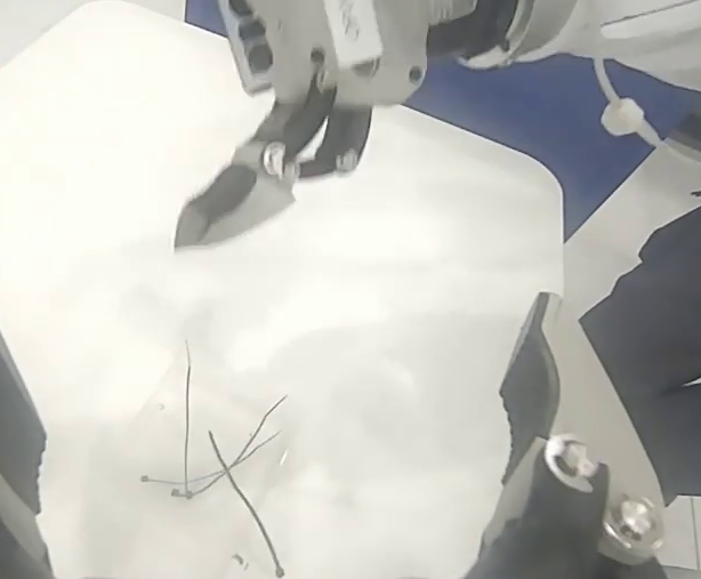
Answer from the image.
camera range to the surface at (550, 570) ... 7.6 cm.
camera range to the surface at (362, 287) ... 47.9 cm.
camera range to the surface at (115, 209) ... 44.2 cm.
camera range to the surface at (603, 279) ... 160.9 cm.
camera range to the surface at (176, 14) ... 178.4 cm.
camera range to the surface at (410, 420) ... 42.0 cm.
